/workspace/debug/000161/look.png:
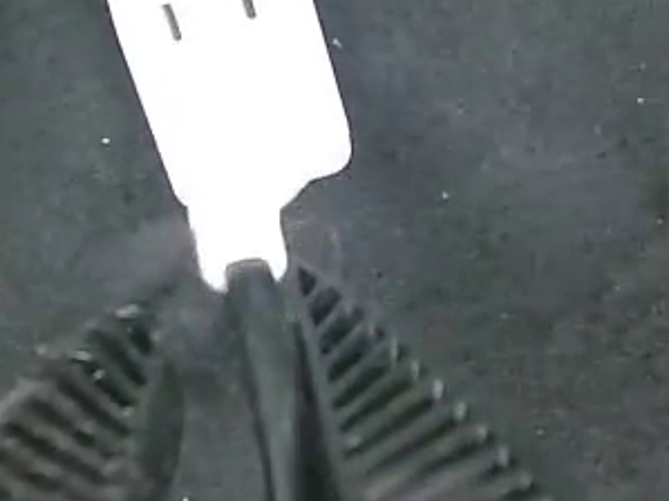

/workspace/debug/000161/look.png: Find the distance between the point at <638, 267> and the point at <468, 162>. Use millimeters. About 39 millimeters apart.
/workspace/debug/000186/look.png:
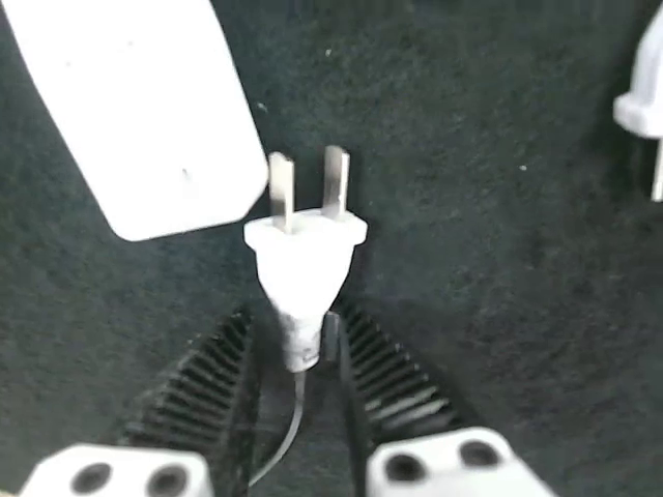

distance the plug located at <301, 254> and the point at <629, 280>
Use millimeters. ~75 millimeters
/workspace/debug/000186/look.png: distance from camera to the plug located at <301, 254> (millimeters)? I'd estimate 98 millimeters.
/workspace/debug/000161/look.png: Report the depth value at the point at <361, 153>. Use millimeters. Its depth is about 176 millimeters.
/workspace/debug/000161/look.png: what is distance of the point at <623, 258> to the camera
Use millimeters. Somewhere near 190 millimeters.
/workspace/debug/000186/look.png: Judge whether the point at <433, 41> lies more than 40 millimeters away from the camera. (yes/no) Yes
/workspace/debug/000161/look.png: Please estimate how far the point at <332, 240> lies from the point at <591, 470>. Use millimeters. About 74 millimeters, straight-line.
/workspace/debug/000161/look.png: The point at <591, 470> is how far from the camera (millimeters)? Its depth is about 211 millimeters.
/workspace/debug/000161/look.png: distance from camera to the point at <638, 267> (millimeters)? Roughly 191 millimeters from the viewpoint.
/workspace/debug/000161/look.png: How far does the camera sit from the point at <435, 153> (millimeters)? Somewhere near 177 millimeters.
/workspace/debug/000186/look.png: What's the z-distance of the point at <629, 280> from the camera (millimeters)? Depth: 107 millimeters.
